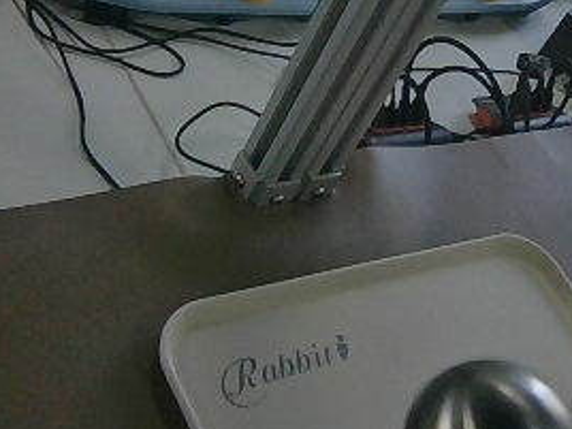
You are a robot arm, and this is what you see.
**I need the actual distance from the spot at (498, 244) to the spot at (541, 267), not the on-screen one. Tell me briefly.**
Looks like 37 millimetres.

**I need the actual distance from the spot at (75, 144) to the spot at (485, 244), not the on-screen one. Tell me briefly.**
Looks like 309 millimetres.

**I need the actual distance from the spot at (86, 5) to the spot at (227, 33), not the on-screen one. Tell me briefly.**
Looks like 124 millimetres.

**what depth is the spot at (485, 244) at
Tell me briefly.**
Its depth is about 686 millimetres.

